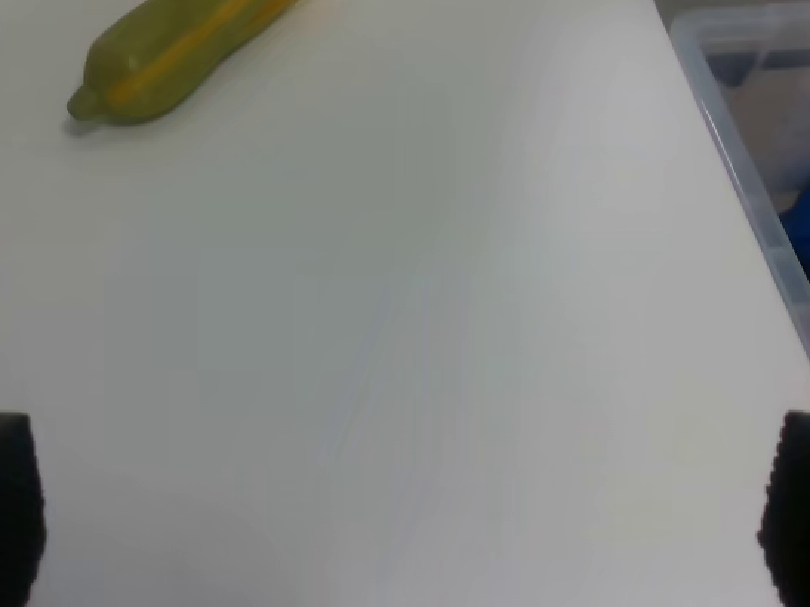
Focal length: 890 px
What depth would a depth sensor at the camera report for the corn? 0.493 m
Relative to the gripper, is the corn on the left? yes
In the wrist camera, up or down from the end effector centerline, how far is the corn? 0.007 m up
